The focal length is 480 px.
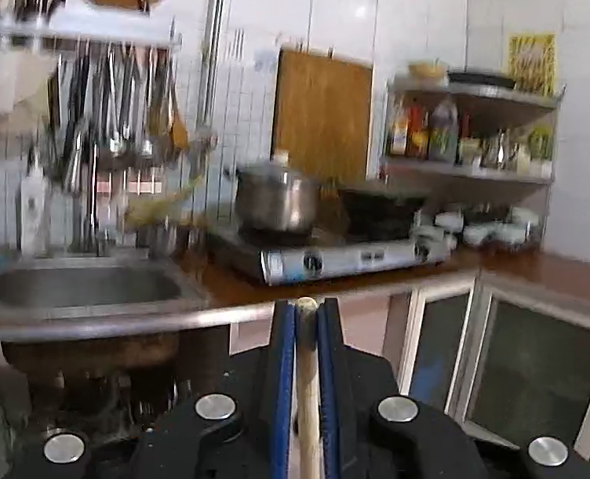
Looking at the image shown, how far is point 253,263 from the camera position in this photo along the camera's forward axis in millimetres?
1191

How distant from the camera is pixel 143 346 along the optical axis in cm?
103.7

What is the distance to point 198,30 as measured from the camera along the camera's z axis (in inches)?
56.37

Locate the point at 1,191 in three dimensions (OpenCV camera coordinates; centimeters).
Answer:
(-84.8, -12.1, 121.5)

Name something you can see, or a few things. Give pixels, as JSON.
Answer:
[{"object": "pale wooden handle", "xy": [308, 449]}]

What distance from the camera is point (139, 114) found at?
1.337m

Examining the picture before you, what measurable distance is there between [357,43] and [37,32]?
1206 mm

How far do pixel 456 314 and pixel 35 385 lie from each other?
4.614ft

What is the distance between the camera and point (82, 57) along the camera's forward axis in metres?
1.194

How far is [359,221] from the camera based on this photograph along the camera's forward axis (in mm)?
1539

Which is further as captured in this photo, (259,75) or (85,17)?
(259,75)

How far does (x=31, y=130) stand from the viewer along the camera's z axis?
115.8 centimetres

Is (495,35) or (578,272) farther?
(495,35)

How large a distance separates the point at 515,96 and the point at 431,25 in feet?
1.860

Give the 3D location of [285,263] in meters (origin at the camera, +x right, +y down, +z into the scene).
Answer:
(-0.024, 0.058, 1.191)

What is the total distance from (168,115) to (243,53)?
36.0 centimetres

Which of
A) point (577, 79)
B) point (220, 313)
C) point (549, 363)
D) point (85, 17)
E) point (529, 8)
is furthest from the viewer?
point (529, 8)

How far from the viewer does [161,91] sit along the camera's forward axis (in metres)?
1.370
